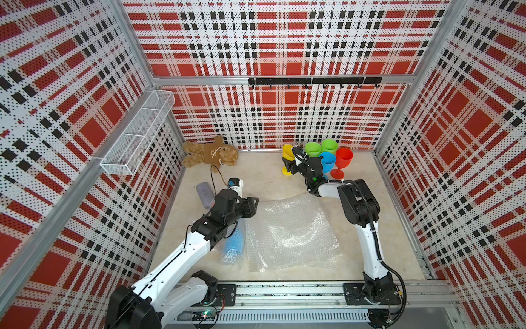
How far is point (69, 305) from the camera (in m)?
0.554
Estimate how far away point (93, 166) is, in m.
0.605
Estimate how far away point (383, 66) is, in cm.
88.6
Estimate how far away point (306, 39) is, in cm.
80.2
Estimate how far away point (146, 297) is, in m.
0.406
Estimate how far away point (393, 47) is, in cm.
82.5
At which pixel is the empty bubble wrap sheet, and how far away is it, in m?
(295, 232), 0.869 m
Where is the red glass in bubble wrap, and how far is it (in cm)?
(343, 158), 98.0 cm
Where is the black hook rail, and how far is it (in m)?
(324, 81), 0.898 m
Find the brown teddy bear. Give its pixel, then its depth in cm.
(216, 154), 111.3 cm
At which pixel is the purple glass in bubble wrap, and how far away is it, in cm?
(203, 188), 104.3 cm
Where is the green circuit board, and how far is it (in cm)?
(206, 314), 70.8 cm
